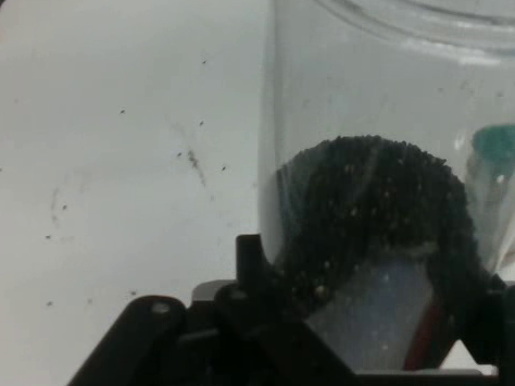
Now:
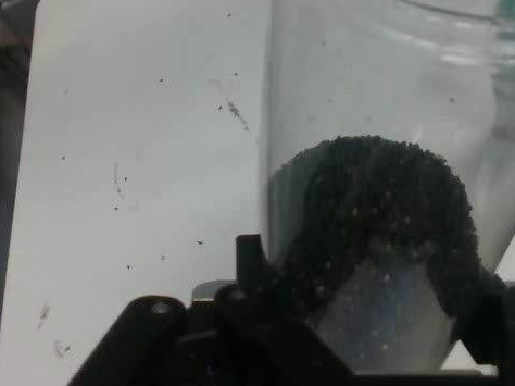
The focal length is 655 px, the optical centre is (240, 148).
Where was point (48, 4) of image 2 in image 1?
[14, 5]
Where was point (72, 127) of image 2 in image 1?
[15, 140]
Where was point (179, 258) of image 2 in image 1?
[107, 305]
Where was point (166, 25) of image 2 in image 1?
[137, 56]
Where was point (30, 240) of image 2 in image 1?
out of view
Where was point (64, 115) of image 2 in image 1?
[10, 125]
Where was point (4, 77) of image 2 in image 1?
out of view
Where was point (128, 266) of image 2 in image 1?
[49, 303]
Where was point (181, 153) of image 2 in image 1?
[129, 193]
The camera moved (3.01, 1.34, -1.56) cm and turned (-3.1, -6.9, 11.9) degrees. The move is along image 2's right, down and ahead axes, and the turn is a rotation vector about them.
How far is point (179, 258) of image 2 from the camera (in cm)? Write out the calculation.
In image 1: (107, 305)
Lens distortion: small
Without the rotation = (107, 305) rotated by (3.1, 6.9, -11.9) degrees = (219, 282)
Disparity in x = 219 - 179 = 40 px
Pixels from centre = 219 - 240 = -21 px
Depth = (focal length * move right - pixels from centre * move ahead) / disparity = (655 * 3.01 - (-21) * (-1.56)) / 40 = (1971.55 - 32.76) / 40 = 1938.79 / 40 = 48.5 cm
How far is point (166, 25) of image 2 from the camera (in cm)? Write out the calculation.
In image 1: (137, 56)
Lens distortion: small
Without the rotation = (137, 56) rotated by (3.1, 6.9, -11.9) degrees = (195, 36)
Disparity in x = 195 - 166 = 29 px
Pixels from centre = 195 - 240 = -45 px
Depth = (focal length * move right - pixels from centre * move ahead) / disparity = (655 * 3.01 - (-45) * (-1.56)) / 29 = (1971.55 - 70.2) / 29 = 1901.35 / 29 = 65.6 cm
